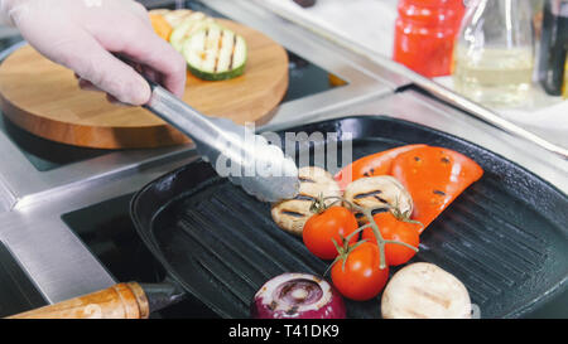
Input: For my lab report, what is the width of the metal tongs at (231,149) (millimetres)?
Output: 41 mm, roughly.
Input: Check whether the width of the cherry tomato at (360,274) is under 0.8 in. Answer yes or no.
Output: No
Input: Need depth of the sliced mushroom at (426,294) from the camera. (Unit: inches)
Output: That's 29.6 in.
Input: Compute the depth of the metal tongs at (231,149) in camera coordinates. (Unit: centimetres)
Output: Estimated at 83.3 cm.
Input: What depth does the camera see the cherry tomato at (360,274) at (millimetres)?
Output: Roughly 765 mm from the viewpoint.
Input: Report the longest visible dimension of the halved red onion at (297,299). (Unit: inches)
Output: Best guess, 2.5 in.
